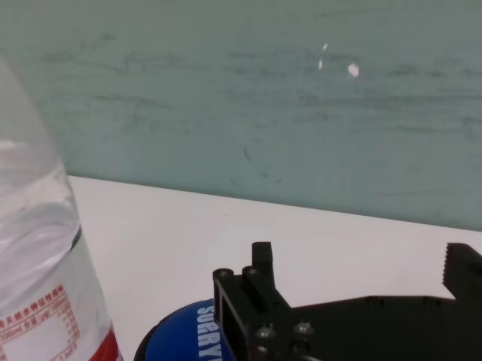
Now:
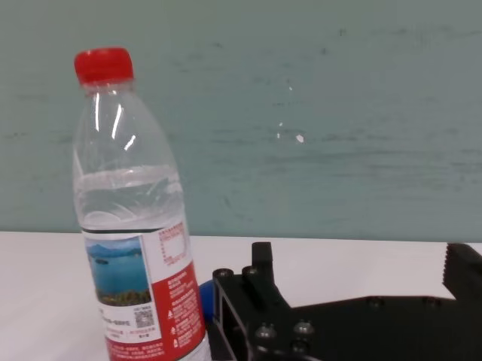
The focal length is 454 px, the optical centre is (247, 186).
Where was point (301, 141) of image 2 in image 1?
[355, 73]
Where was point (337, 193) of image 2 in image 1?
[405, 155]
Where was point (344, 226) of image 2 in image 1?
[412, 202]
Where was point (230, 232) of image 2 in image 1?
[253, 195]
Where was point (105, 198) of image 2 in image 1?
out of view
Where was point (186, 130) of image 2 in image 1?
[193, 54]
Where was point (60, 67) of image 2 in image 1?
out of view
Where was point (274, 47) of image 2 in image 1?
out of view
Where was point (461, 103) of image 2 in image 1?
out of view
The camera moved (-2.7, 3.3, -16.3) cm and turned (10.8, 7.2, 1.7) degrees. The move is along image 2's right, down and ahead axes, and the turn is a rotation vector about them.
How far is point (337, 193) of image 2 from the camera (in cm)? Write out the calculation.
Match in image 1: (405, 155)
Lens distortion: small
Corrected for the turn = (405, 155) rotated by (-10.8, -7.2, -1.7) degrees = (344, 237)
Shift in y = 237 - 193 = 44 px
Pixels from centre = 237 - 186 = 51 px
Depth = (focal length × move down - pixels from centre × move ahead) / shift = (454 × 3.3 - 51 × (-16.3)) / 44 = (1498.2 - (-831.3)) / 44 = 2329.5 / 44 = 52.9 cm
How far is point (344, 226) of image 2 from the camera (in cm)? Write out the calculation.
Match in image 1: (412, 202)
Lens distortion: small
Corrected for the turn = (412, 202) rotated by (-10.8, -7.2, -1.7) degrees = (354, 283)
Shift in y = 283 - 226 = 57 px
Pixels from centre = 283 - 186 = 97 px
Depth = (focal length × move down - pixels from centre × move ahead) / shift = (454 × 3.3 - 97 × (-16.3)) / 57 = (1498.2 - (-1581.1)) / 57 = 3079.3 / 57 = 54.0 cm
